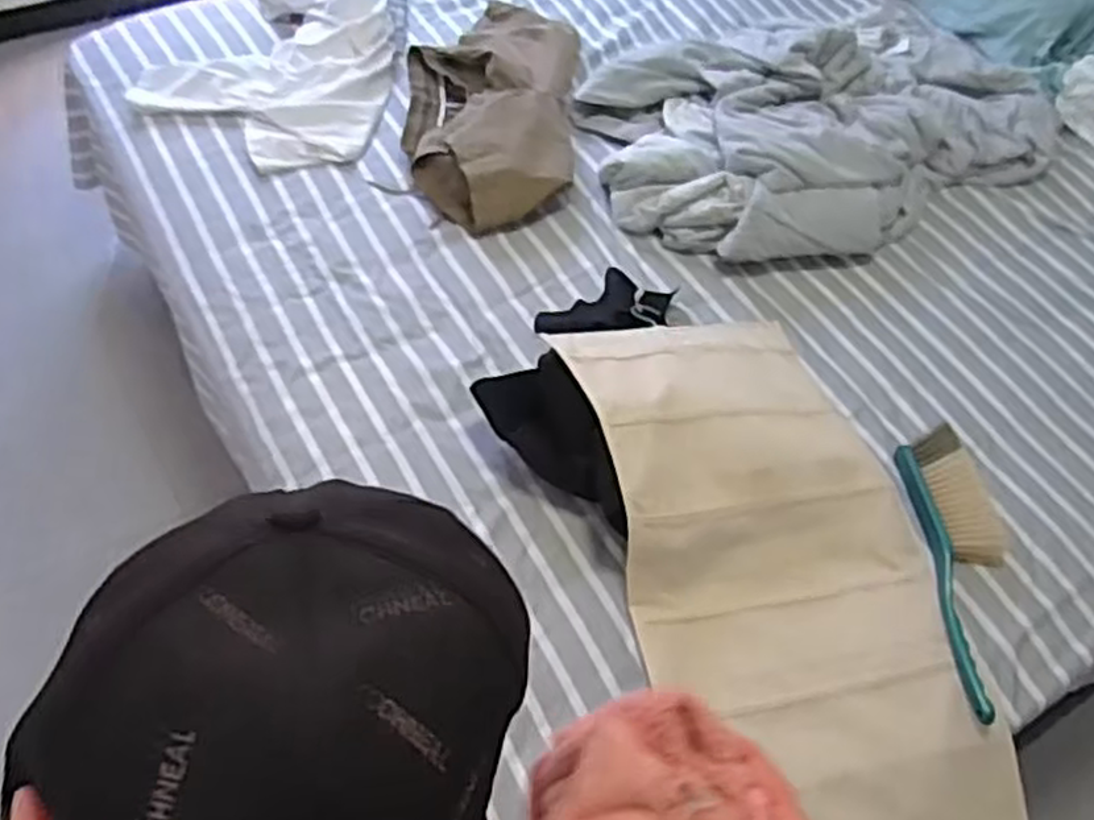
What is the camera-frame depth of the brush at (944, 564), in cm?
111.7
